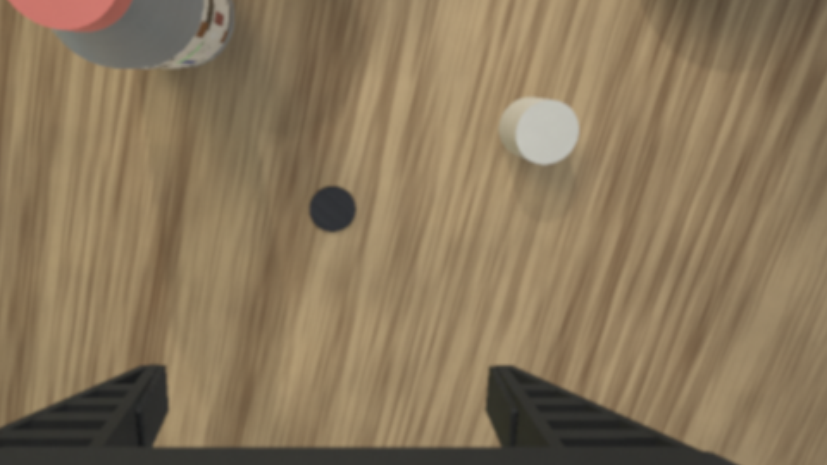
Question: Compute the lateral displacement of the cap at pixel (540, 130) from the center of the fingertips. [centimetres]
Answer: right 10.2

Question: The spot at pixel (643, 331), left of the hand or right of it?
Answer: right

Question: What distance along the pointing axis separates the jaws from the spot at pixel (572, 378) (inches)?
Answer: 7.5

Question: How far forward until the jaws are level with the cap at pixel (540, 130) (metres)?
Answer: 0.165

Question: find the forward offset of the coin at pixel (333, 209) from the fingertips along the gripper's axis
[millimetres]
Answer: 184

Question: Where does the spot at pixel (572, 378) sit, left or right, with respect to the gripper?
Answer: right

